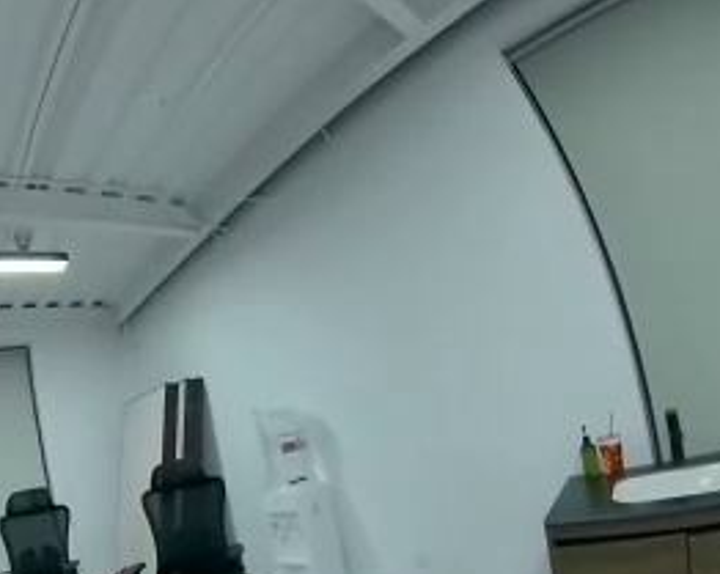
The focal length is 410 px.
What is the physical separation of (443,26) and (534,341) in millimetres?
1344

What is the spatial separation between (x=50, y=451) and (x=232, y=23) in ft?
11.075

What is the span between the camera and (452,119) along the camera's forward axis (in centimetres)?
186.0

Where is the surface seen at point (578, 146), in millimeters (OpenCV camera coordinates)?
(885, -585, 1688)

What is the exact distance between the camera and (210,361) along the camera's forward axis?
279.0 centimetres

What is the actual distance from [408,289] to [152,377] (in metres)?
2.546

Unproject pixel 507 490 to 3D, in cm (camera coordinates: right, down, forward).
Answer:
(63.6, 79.9, 158.1)

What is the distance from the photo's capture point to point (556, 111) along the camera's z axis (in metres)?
1.739

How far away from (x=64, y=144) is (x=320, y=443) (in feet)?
6.743

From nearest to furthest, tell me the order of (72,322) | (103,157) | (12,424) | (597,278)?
1. (597,278)
2. (103,157)
3. (12,424)
4. (72,322)

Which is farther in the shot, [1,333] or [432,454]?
[1,333]

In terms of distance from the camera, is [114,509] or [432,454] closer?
[432,454]

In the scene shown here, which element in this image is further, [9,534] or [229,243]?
[229,243]

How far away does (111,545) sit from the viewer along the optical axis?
8.848 ft

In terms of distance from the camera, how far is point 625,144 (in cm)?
157.9

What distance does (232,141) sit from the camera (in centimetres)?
227.8

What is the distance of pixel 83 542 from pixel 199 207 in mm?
2936

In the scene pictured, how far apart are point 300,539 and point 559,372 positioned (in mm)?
1431

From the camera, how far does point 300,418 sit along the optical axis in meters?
2.189

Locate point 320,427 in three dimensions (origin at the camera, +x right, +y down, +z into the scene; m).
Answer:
(-0.201, 0.755, 2.172)

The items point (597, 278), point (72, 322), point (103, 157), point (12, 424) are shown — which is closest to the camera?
point (597, 278)

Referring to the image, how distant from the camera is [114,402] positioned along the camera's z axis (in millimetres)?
3265

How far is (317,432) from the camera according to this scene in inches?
85.77
